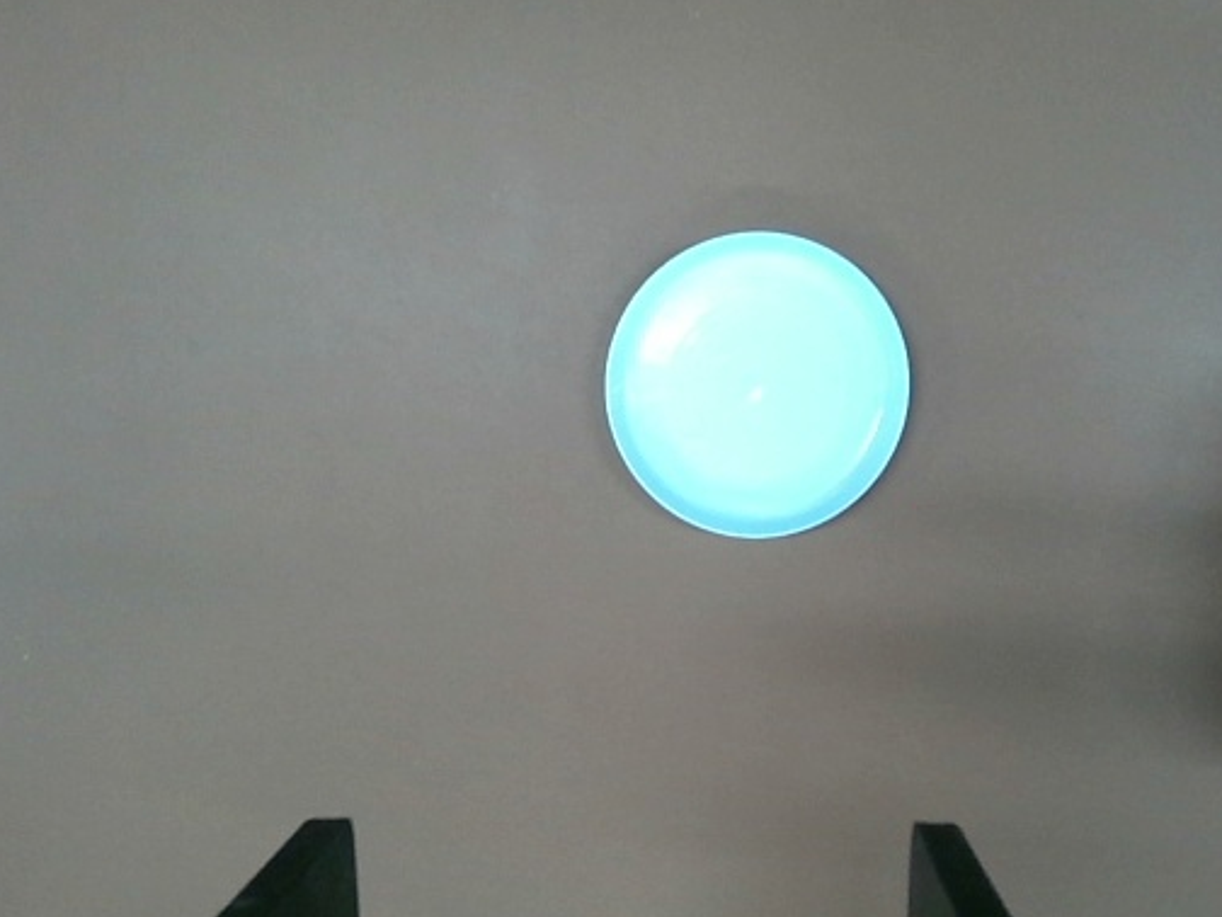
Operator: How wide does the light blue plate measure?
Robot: 18.7 cm.
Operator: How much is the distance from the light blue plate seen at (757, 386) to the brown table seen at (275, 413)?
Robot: 31.8 cm.
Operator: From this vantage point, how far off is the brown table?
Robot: 61.8 cm.
